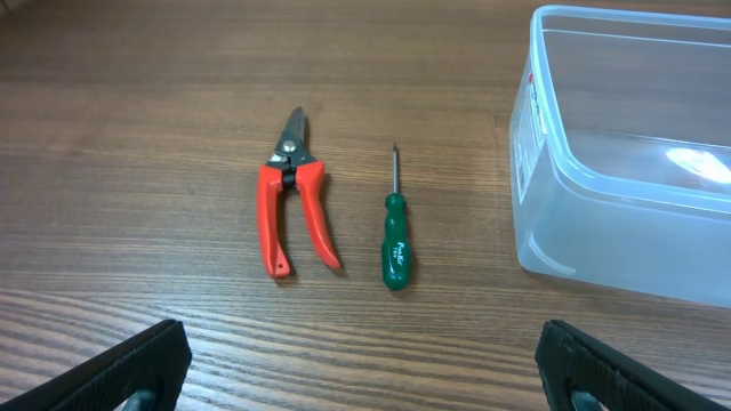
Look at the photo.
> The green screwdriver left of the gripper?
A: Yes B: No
B
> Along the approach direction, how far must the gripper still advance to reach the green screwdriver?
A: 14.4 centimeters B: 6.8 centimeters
A
